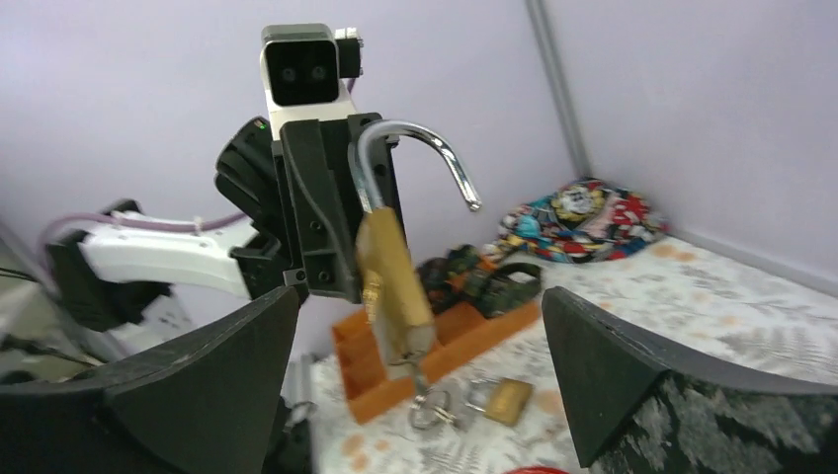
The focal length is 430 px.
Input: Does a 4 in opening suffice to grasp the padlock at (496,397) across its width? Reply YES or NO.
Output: YES
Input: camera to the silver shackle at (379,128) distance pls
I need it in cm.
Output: 24.8
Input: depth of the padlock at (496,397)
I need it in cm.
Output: 59.4
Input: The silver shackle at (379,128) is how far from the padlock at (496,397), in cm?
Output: 46.4
